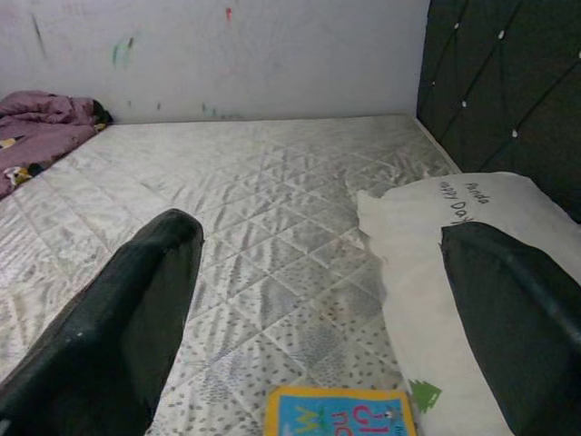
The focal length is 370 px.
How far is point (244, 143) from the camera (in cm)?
130.0
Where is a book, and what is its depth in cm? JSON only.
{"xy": [297, 411], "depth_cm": 48.6}
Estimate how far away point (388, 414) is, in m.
0.48
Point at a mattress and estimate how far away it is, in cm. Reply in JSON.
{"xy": [285, 312], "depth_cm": 63.3}
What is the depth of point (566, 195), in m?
0.63
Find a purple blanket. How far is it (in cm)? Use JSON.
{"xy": [43, 126], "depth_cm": 145.6}
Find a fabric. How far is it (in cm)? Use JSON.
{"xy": [402, 222], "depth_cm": 63.9}
